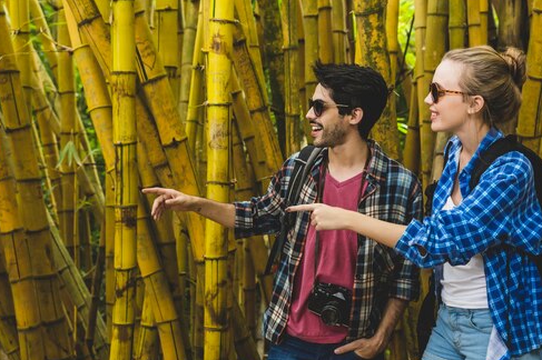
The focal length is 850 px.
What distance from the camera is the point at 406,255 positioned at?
1842 millimetres

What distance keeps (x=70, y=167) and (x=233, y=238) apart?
1270 mm

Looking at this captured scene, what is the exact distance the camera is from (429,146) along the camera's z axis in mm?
2783

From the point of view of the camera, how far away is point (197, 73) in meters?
2.84

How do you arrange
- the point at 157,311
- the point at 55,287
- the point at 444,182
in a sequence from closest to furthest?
the point at 444,182 → the point at 157,311 → the point at 55,287

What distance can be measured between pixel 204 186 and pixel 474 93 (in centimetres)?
151

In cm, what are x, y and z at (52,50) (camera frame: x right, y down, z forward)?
(-95, -56, 364)

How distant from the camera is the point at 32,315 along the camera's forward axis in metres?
2.93

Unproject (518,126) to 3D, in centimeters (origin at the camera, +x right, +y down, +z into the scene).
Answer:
(73, -16, 251)

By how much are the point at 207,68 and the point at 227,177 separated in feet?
0.94

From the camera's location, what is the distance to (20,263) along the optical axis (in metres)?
2.90

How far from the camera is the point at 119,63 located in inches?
84.6

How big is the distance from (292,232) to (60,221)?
1.95m

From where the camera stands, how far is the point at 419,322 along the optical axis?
2204 millimetres

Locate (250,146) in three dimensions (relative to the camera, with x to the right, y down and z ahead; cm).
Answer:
(-7, -11, 281)

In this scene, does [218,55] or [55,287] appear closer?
[218,55]

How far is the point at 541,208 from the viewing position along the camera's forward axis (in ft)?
6.35

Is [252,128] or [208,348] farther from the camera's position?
[252,128]

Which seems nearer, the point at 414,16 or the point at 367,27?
the point at 367,27

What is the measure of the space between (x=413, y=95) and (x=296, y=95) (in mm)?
513

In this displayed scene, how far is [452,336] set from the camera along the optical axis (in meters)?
1.97

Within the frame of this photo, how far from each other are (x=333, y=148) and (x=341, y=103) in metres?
0.12

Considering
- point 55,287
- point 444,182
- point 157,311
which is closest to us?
point 444,182
